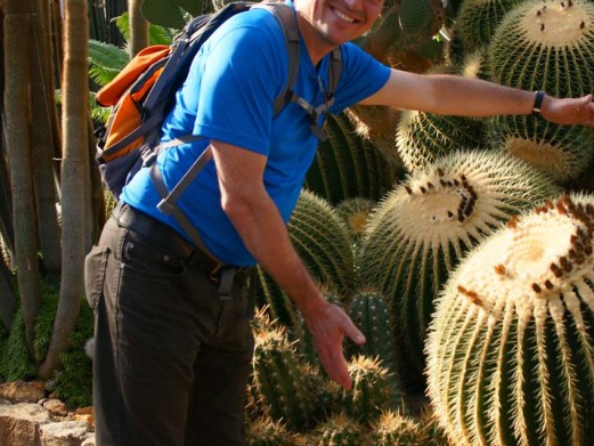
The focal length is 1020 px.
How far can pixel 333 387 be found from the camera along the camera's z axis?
3.24 meters

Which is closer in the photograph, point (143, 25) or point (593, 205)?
point (593, 205)

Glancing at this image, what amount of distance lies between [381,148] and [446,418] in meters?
2.05

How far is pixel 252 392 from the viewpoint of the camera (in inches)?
128

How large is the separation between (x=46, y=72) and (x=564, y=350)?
2606 mm

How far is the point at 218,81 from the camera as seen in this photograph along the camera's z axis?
2224 millimetres

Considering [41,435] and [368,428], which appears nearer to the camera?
[368,428]

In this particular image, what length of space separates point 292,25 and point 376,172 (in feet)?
8.28

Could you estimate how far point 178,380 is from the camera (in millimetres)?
2547

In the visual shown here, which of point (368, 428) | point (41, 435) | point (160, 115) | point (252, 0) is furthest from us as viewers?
point (252, 0)

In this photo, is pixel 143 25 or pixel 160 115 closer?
pixel 160 115

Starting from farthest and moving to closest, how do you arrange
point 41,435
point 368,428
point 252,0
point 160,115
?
point 252,0
point 41,435
point 368,428
point 160,115

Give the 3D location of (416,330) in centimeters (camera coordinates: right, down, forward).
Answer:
(41, 37, 351)

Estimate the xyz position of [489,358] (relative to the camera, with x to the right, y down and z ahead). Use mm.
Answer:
(496, 349, 2609)

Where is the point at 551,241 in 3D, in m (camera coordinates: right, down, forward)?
(0.66, 0.05, 2.63)

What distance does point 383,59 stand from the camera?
15.3ft

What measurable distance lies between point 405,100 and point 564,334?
2.66 ft

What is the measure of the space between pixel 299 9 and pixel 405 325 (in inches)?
56.2

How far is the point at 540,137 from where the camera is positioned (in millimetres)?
3800

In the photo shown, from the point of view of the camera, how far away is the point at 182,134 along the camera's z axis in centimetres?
243

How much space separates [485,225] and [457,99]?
61 cm

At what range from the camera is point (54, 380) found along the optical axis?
4.04 m

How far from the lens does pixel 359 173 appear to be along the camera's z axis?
15.9 ft
